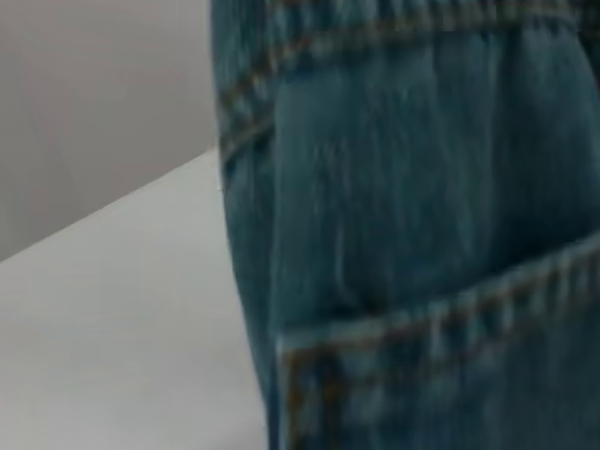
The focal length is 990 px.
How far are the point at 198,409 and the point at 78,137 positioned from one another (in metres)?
0.574

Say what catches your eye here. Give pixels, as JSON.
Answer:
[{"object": "patch pocket", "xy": [496, 429]}]

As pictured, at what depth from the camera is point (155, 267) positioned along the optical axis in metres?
0.639

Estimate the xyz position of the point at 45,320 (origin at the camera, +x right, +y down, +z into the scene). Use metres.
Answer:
(-0.152, 0.057, 0.621)

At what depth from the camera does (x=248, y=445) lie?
0.428 metres

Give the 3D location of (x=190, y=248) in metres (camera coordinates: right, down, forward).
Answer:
(-0.070, 0.015, 0.648)

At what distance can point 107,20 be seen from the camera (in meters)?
0.820

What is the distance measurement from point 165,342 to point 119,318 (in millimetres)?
57

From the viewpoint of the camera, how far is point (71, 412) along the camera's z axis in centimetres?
50.7

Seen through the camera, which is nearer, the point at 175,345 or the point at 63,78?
the point at 175,345

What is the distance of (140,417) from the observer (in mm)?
479

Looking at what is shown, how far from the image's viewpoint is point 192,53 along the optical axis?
0.756 metres

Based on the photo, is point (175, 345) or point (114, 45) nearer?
point (175, 345)

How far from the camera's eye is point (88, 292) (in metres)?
0.639

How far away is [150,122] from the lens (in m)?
0.871

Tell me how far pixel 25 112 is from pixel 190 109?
296mm

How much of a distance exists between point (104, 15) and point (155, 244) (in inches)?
9.49
